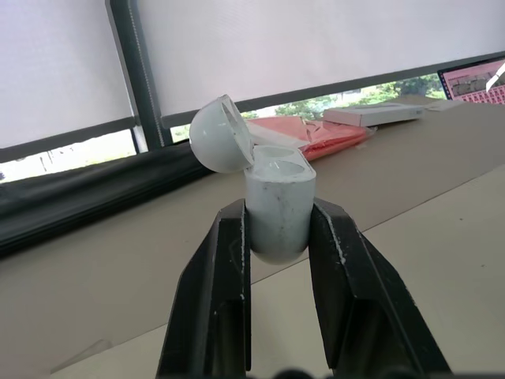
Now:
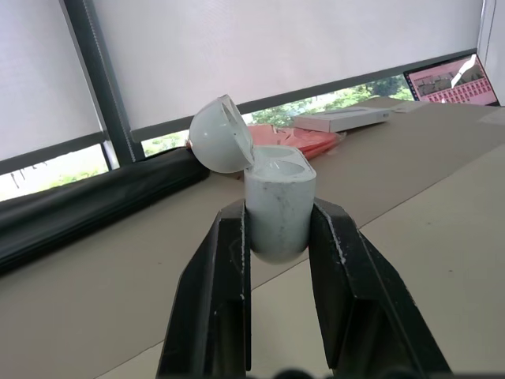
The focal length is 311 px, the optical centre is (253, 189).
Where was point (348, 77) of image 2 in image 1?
[379, 74]
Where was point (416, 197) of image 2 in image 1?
[449, 193]
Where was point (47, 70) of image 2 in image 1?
[85, 55]
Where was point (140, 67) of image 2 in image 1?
[174, 55]
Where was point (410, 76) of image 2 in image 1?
[445, 75]
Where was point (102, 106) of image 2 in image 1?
[135, 92]
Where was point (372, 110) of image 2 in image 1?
[405, 106]
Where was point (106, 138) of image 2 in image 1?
[136, 123]
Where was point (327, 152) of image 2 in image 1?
[356, 146]
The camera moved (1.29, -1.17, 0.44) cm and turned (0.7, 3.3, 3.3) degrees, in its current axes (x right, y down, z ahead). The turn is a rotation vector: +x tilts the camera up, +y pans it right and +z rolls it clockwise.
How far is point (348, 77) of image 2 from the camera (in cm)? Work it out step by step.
In image 1: (379, 74)
Lens distortion: small
Corrected for the turn = (379, 74) rotated by (-0.7, -3.3, -3.3) degrees = (352, 74)
Parallax in x = 352 - 348 = 4 px, too small to triangulate
Depth ~ 92.4 cm
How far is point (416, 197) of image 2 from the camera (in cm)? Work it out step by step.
In image 1: (449, 193)
Lens distortion: small
Corrected for the turn = (449, 193) rotated by (-0.7, -3.3, -3.3) degrees = (425, 186)
Parallax in y = 186 - 197 = -11 px
Pixels from centre = 186 - 189 = -3 px
Depth = (focal length * move down - pixels from centre * move ahead) / parallax = (311 * (-1.17) - (-3) * 0.44) / (-11) = (-363.87 - (-1.32)) / (-11) = -362.55 / (-11) = 33.0 cm
